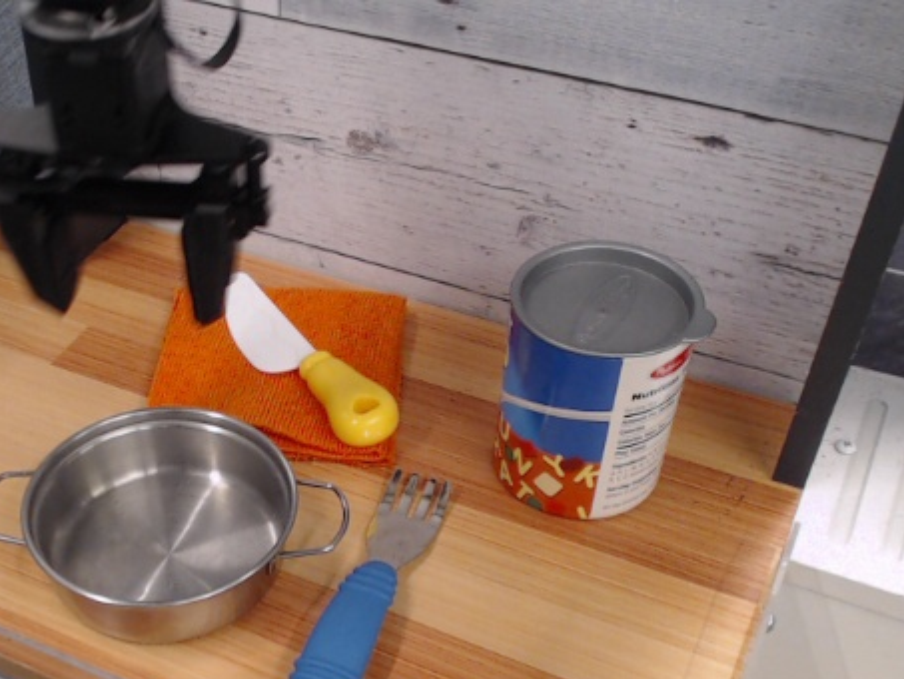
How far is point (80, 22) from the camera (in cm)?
34.4
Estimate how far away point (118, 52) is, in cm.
35.2
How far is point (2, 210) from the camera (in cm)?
39.5
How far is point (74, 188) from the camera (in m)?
0.40
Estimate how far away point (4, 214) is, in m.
0.40
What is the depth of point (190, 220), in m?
0.39
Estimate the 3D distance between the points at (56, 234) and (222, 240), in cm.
6.7
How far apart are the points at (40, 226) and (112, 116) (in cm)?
5.4
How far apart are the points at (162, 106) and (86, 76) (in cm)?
4.0
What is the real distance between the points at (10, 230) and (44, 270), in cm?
1.9
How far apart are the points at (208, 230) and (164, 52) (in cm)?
5.9
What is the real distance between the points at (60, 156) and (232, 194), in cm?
5.5
